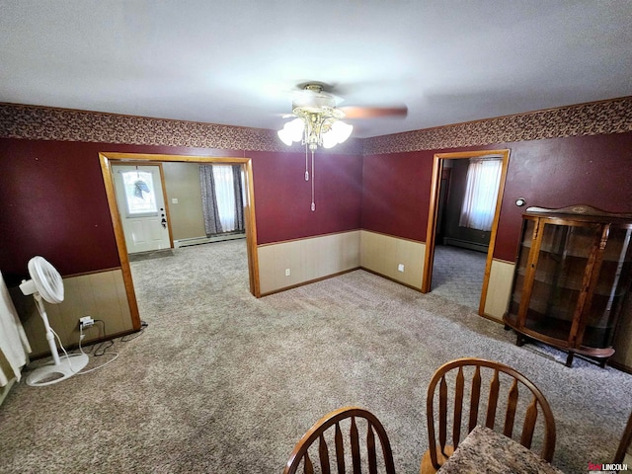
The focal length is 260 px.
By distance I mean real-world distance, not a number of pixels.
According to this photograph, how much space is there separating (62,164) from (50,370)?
1968mm

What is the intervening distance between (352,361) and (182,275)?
3765 millimetres

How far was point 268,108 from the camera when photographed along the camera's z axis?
2408mm

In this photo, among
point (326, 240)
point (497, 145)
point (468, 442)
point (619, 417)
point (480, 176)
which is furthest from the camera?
point (480, 176)

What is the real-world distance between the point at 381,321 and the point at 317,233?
1.79 m

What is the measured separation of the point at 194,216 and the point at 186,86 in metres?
5.64

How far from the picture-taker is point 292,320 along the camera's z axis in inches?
129

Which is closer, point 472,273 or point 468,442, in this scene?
point 468,442

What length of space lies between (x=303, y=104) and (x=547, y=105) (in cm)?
225

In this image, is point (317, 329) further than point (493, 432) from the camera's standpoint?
Yes

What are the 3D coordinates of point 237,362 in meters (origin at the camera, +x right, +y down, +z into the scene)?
(-0.78, 1.25, 2.53)

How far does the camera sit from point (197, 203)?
6.92 m

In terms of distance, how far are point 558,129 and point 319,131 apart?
2.37 m

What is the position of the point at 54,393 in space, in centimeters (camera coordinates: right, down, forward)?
(-223, 134, 218)

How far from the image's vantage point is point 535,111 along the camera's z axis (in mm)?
2545

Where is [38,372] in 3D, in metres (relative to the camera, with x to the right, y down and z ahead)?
(-2.62, 1.28, 2.40)

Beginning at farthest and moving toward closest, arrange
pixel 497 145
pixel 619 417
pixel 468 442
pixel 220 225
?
pixel 220 225
pixel 497 145
pixel 619 417
pixel 468 442

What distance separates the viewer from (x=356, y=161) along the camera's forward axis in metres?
4.54

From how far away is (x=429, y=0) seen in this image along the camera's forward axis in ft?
3.03

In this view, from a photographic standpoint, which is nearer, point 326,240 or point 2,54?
point 2,54

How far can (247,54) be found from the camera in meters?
1.35

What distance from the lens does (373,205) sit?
4.59m

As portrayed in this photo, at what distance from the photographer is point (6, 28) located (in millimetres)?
1065
